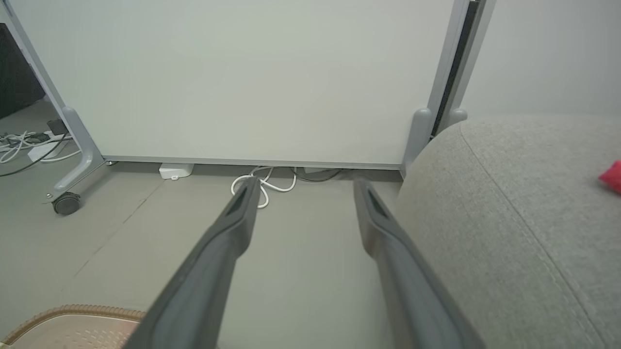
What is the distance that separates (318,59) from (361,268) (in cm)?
45.8

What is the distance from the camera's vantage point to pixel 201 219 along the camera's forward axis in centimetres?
62.1

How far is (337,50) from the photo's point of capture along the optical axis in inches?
19.51

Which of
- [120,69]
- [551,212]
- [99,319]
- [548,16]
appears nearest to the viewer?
[551,212]

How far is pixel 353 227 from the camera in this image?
23.31 inches

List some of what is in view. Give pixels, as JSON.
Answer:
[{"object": "red scrap", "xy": [612, 177]}]

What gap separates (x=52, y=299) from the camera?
1.489 feet

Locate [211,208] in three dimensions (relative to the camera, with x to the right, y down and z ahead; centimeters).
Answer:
(-26.6, 9.6, 65.2)

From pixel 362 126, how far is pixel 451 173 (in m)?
0.37

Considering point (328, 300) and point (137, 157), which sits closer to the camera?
point (328, 300)

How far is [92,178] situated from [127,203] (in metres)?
0.23

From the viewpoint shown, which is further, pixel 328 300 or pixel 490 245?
pixel 328 300

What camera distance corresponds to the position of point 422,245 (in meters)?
0.26

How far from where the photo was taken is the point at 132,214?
2.102 ft

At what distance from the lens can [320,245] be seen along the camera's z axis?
1.812 feet

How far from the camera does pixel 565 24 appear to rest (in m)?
0.41

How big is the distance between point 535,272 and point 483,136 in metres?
0.16

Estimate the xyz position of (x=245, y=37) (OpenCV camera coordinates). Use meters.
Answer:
(-0.132, -0.289, 0.497)
